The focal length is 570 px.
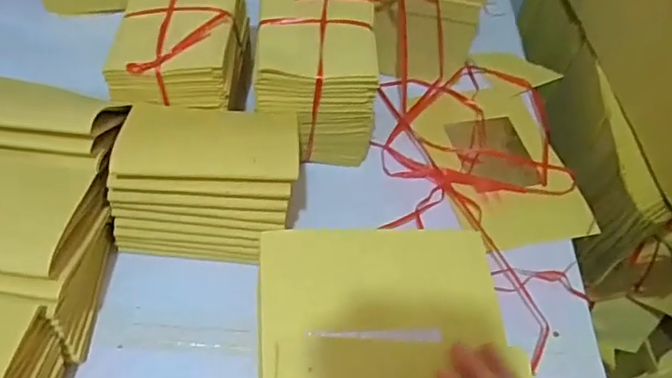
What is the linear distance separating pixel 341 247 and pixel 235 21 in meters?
0.317

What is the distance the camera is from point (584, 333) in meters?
0.569

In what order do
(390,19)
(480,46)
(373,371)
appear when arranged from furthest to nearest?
(480,46) > (390,19) > (373,371)

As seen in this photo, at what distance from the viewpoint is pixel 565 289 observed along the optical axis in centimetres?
58.8

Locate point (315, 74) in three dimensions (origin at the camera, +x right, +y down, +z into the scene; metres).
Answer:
(-0.020, -0.109, 0.546)

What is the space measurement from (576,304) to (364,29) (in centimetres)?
34.6

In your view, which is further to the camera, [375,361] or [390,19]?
[390,19]

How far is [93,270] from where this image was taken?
1.643 ft

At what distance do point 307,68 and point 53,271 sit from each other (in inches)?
11.30

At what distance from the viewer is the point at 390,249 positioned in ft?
1.314

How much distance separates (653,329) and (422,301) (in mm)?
821

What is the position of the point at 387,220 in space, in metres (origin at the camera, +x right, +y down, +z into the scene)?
(0.055, 0.034, 0.622)

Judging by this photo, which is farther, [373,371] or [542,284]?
[542,284]

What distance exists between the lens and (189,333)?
0.530 meters

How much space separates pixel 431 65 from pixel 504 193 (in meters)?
0.186

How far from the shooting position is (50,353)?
437 millimetres

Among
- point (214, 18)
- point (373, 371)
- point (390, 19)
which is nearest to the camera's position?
point (373, 371)

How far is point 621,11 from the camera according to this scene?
72.1 cm

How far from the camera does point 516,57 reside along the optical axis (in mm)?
825

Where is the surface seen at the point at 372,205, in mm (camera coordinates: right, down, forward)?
(40, 18, 631)

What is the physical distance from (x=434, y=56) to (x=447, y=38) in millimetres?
26

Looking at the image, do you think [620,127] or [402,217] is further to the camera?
[620,127]

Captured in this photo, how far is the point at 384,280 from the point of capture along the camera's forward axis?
39.1cm
